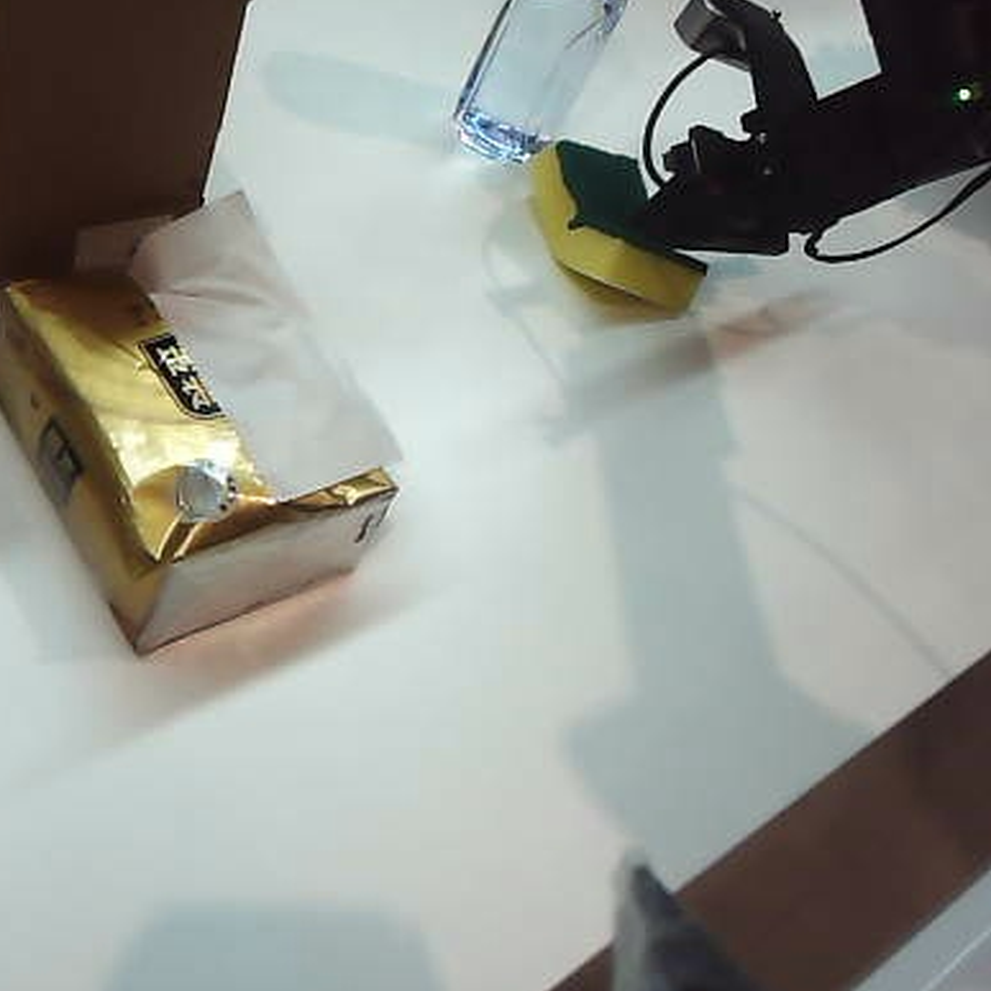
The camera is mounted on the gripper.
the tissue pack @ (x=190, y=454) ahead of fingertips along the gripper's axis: 28.0 cm
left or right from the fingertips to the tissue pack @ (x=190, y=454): left
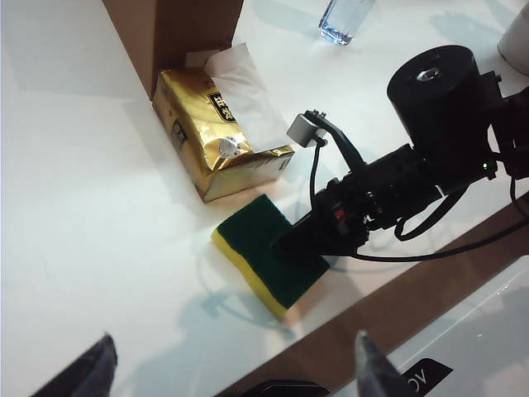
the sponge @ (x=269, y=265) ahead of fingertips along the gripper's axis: 21.5 cm
